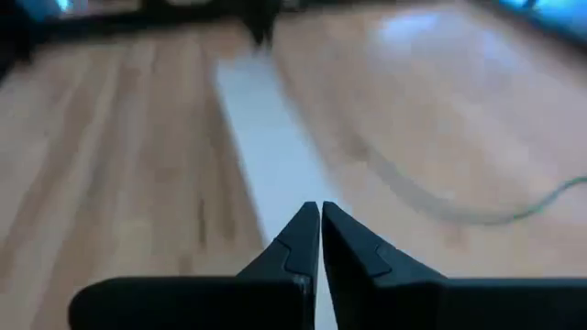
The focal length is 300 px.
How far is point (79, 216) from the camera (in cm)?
24.7
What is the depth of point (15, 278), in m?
0.211
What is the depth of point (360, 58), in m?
0.427
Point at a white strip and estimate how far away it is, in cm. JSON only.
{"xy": [282, 169], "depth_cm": 27.9}
